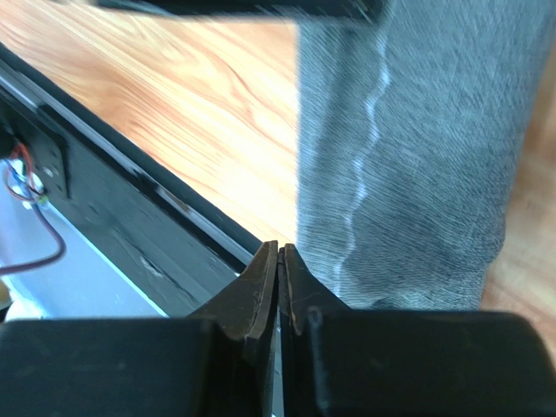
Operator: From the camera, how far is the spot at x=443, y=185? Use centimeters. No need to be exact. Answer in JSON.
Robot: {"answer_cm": 14}
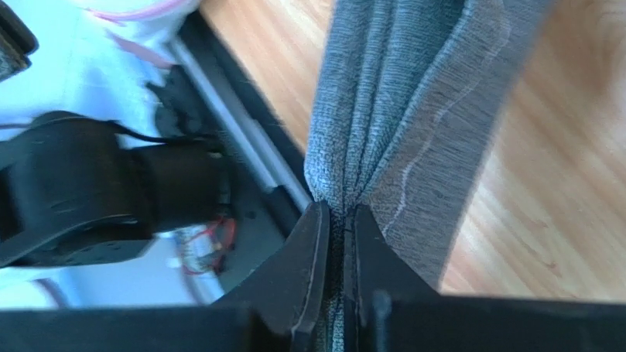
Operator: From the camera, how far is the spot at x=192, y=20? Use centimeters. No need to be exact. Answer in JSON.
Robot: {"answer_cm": 39}
